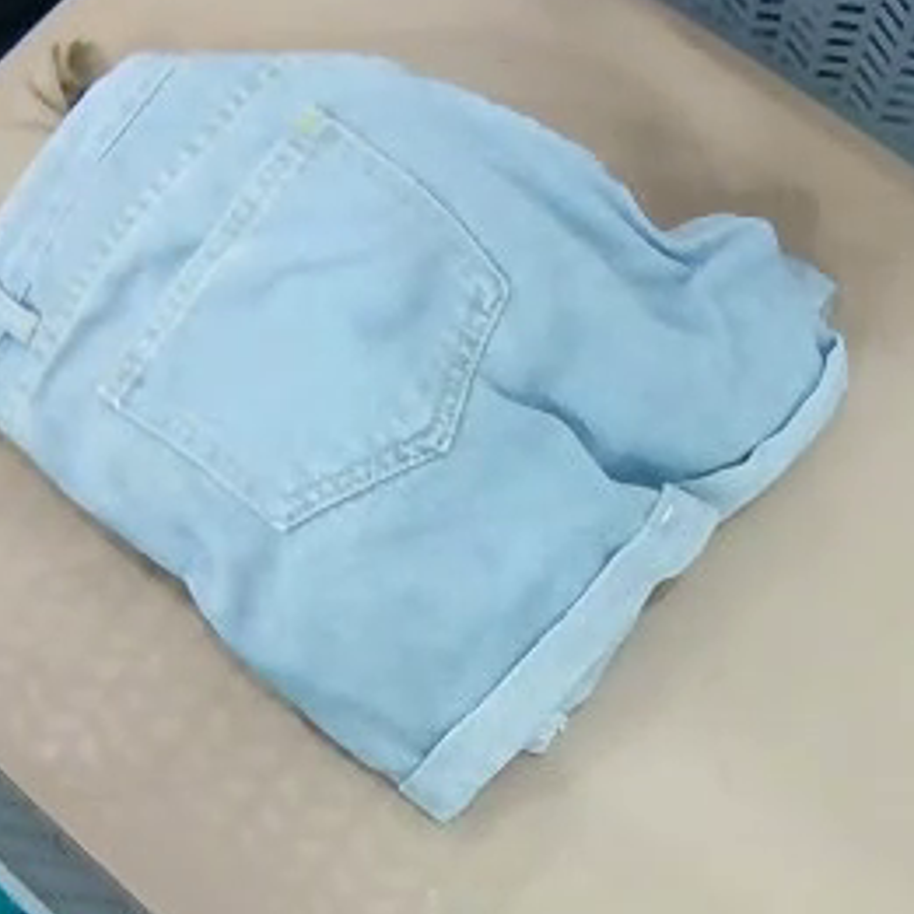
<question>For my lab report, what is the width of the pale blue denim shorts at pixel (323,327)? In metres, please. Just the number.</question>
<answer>0.208</answer>
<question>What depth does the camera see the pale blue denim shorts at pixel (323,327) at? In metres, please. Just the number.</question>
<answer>0.417</answer>
